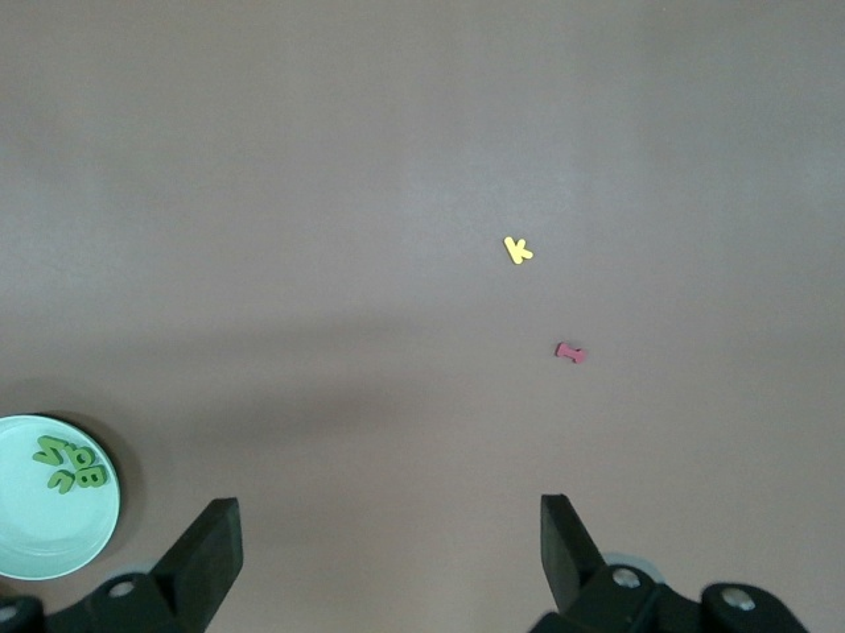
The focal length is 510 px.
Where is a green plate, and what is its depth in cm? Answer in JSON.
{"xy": [60, 491], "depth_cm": 59.7}
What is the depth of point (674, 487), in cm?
63.2
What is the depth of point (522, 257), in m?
0.592
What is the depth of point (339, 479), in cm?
61.8
